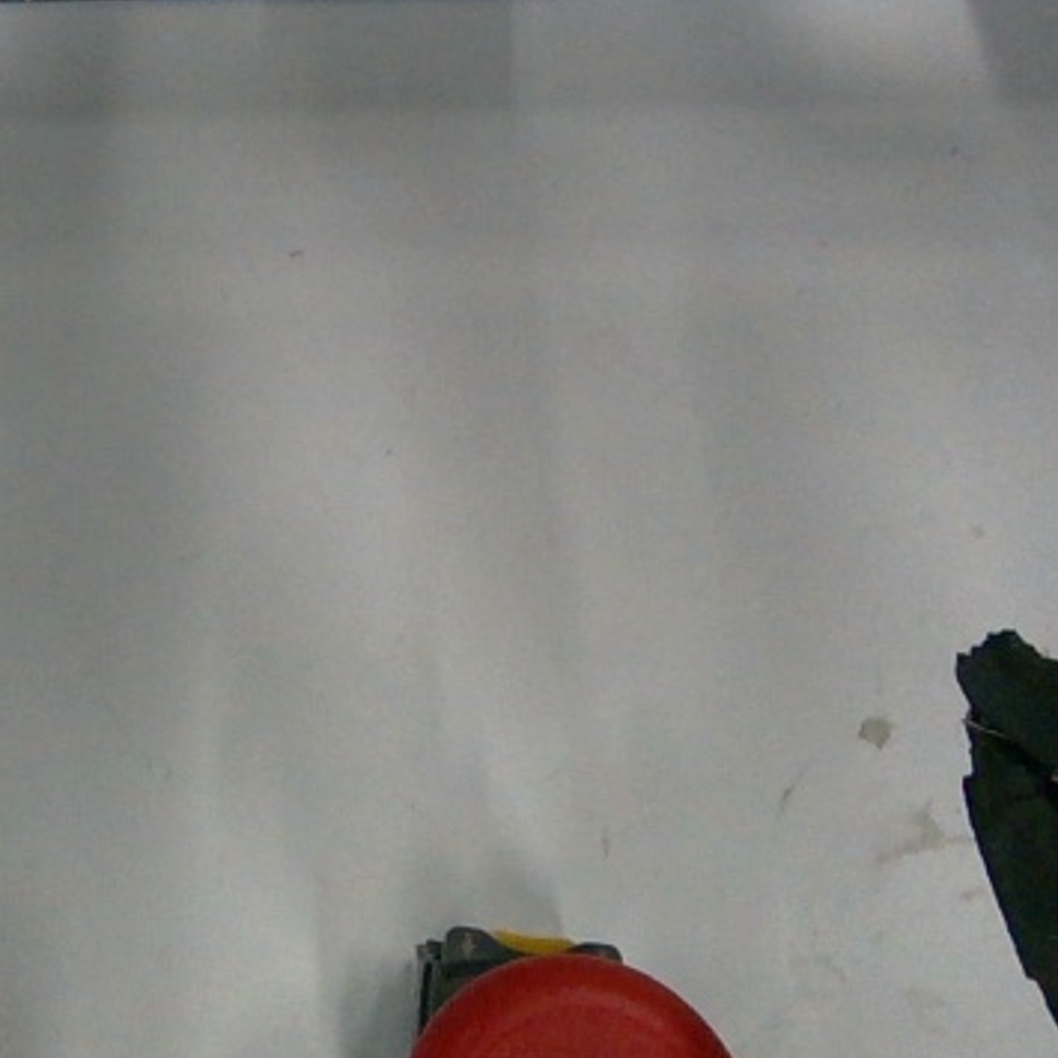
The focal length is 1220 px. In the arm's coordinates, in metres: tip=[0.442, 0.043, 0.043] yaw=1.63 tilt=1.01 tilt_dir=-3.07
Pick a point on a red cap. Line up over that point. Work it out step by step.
Red cap: at (576, 1056)
Going straight down, the gripper lands at: (433, 892)
Gap right in the picture: about 0.011 m
Gap up in the picture: about -0.026 m
Picture right, in the arm's axes = (cos(yaw), sin(yaw)) = (cos(1.63), sin(1.63)) = (-0.059, 0.998)
Picture up, in the arm's axes = (-sin(yaw), cos(yaw)) = (-0.998, -0.059)
Move = gap right * picture right + gap up * picture up = 0.011 * (-0.059, 0.998) + (-0.026) * (-0.998, -0.059) = (0.025, 0.013) m
New position = tip + move = (0.442, 0.043) + (0.025, 0.013) = (0.467, 0.056) m
Distance to move = sqrt(0.025^2 + 0.013^2) = 0.028 m
Lined up before the move (within 0.02 m)? 0.028 >= 0.02, so no
